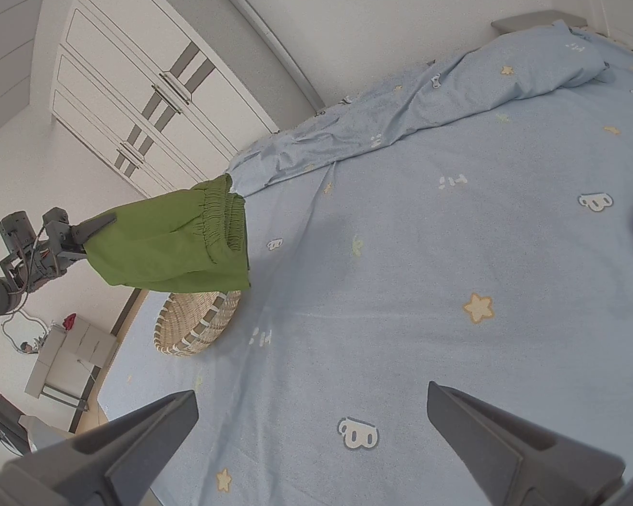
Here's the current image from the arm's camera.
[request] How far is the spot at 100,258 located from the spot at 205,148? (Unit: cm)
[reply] 140.8
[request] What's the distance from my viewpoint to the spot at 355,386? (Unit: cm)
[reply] 27.8
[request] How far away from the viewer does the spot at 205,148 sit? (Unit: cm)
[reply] 146.9
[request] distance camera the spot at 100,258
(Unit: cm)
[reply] 30.1
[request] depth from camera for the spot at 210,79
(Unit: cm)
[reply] 108.1
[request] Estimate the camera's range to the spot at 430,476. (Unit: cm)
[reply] 17.2
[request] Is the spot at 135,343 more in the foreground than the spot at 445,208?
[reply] Nope
